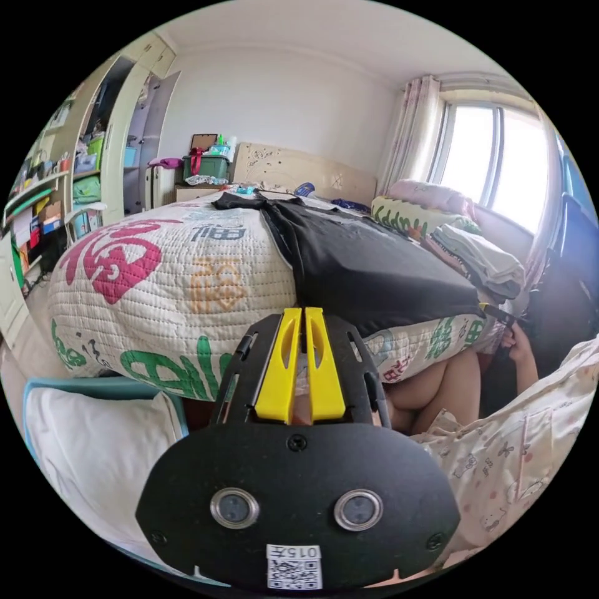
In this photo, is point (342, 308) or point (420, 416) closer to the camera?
point (342, 308)

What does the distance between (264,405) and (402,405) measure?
0.758 meters

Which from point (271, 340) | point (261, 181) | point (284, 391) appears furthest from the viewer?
point (261, 181)

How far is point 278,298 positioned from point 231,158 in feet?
9.957

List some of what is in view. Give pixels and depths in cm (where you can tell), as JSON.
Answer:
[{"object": "black short sleeve shirt", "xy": [362, 262], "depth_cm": 27.5}, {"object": "white pillow", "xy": [94, 449]}]

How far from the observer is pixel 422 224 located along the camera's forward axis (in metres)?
1.239

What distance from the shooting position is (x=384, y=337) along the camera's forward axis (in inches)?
12.19

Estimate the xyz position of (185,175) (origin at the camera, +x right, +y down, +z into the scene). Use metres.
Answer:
(-1.652, -1.852, 1.738)

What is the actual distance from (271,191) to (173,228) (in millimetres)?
2297

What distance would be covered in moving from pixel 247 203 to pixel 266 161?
8.295 ft

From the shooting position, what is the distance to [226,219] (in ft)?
1.311

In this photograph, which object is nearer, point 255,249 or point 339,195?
point 255,249

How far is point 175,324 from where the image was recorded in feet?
0.646

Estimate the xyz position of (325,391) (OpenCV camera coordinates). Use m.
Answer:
(0.010, 0.036, 0.067)

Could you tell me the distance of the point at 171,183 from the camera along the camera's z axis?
1.750m

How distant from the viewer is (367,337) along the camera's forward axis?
297 mm

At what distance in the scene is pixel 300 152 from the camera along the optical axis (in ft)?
7.352

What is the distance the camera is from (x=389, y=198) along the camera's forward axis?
1717 millimetres
